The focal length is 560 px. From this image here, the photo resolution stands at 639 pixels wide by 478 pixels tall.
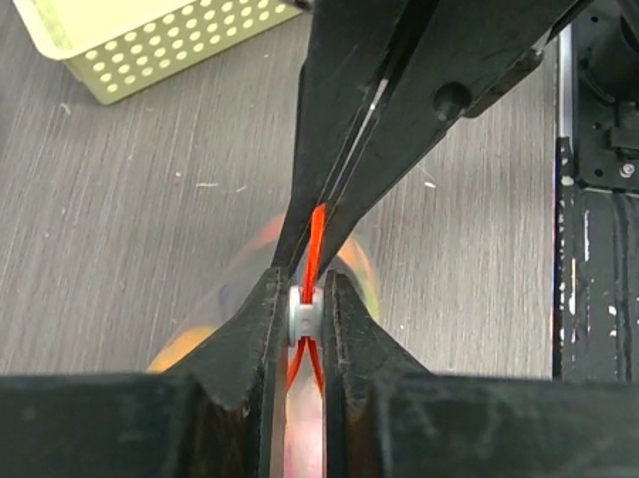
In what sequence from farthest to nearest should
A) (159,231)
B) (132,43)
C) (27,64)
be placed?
(27,64), (159,231), (132,43)

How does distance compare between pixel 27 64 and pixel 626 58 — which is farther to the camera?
pixel 27 64

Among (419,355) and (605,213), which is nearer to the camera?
(419,355)

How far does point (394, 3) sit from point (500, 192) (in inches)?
13.48

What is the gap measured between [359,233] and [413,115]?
0.954 ft

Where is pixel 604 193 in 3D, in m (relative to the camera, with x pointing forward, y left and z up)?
(0.429, -0.219, 0.035)

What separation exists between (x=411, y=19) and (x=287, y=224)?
65mm

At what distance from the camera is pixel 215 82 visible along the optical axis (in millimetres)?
450

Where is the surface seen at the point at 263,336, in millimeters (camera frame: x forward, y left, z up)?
(99, 10, -17)

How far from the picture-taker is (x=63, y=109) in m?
0.441

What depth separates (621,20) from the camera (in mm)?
399

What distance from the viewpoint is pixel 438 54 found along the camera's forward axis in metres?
0.116

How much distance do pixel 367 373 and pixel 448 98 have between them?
7.0 centimetres

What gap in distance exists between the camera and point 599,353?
0.396 m

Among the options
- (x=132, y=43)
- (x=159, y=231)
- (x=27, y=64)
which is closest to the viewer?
(x=132, y=43)

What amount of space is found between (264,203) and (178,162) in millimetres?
76

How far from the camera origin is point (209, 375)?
8.2 centimetres

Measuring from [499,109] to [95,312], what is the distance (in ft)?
1.139

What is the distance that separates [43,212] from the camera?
41.7cm

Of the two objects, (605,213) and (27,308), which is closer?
(27,308)

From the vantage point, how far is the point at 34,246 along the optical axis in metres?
0.410

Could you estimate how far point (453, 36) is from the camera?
0.111m

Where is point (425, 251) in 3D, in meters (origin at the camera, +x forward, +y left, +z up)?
(0.414, -0.078, -0.009)
